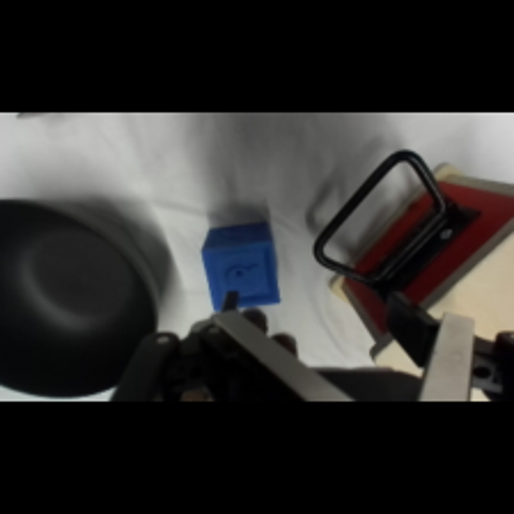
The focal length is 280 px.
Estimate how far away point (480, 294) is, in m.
0.168
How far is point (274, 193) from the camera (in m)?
0.242
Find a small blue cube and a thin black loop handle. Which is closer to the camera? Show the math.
Small blue cube: at (242, 260), depth ≈ 21.0 cm
Thin black loop handle: at (418, 164), depth ≈ 18.0 cm
Depths: 18.0 < 21.0
Answer: thin black loop handle
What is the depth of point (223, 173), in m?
0.234
